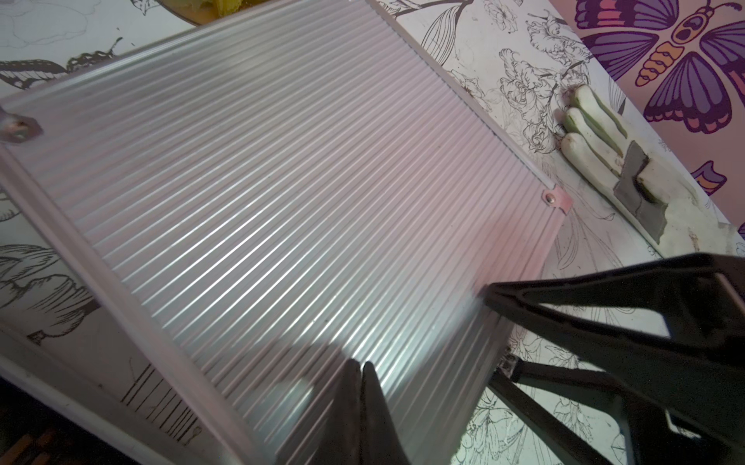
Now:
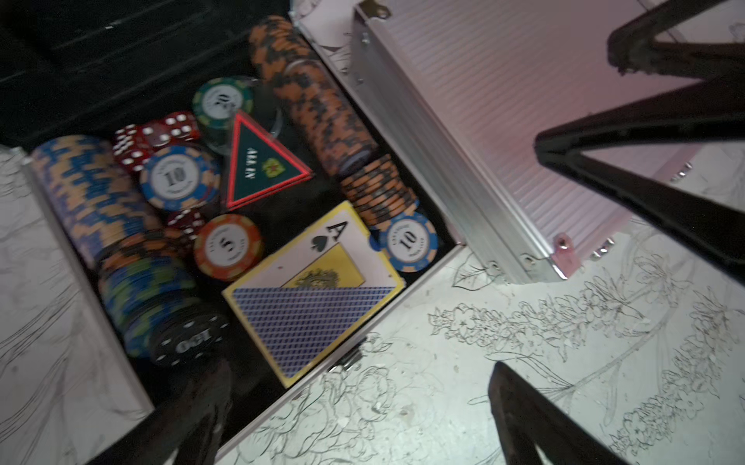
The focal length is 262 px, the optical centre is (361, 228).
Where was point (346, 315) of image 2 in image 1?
out of view
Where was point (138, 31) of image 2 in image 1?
out of view
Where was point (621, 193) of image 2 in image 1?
moved
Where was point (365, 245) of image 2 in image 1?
out of view
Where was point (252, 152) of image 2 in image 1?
out of view
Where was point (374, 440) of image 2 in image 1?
out of view
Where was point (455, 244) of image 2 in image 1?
out of view
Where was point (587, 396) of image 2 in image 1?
out of view
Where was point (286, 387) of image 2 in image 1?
out of view
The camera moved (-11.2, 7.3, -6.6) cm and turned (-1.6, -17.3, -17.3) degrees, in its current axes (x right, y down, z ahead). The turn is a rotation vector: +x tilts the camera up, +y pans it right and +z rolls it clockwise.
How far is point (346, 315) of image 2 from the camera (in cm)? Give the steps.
Same point in image 1: out of view, so can't triangulate
Estimated depth ≈ 15.9 cm
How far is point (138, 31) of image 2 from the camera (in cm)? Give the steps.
Same point in image 1: out of view, so can't triangulate
Estimated depth ≈ 16.0 cm
